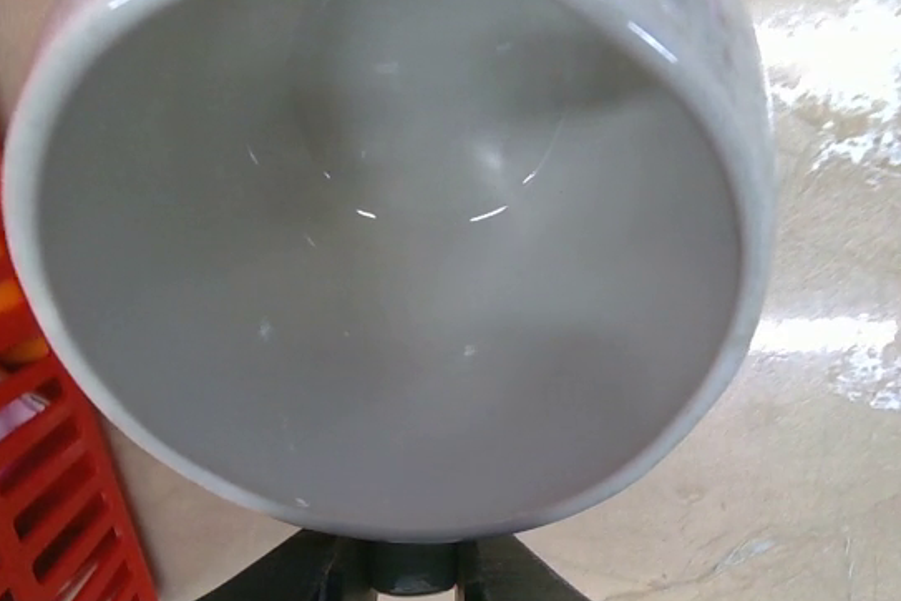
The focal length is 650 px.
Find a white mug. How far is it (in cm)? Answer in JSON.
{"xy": [400, 256], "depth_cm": 13.8}
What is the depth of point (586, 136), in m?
0.12
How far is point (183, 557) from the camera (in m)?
0.26
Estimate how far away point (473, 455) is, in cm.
11.1
